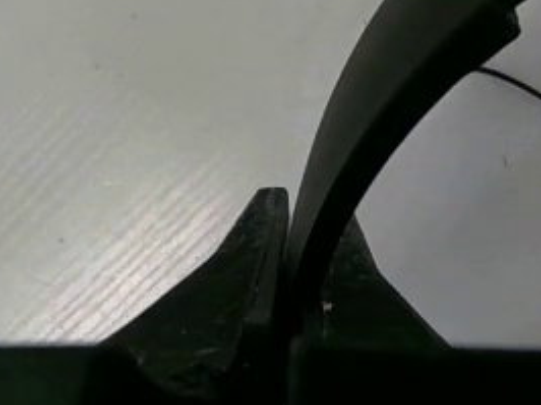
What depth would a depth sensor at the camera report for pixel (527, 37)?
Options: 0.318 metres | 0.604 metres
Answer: 0.318 metres
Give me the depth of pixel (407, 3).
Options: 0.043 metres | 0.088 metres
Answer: 0.088 metres
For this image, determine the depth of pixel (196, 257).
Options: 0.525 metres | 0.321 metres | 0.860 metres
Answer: 0.321 metres
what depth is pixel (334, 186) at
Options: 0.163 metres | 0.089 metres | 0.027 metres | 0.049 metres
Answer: 0.089 metres
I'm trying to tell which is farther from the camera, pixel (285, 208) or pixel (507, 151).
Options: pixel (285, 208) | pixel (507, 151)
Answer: pixel (507, 151)
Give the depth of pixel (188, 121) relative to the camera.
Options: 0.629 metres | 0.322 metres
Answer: 0.322 metres
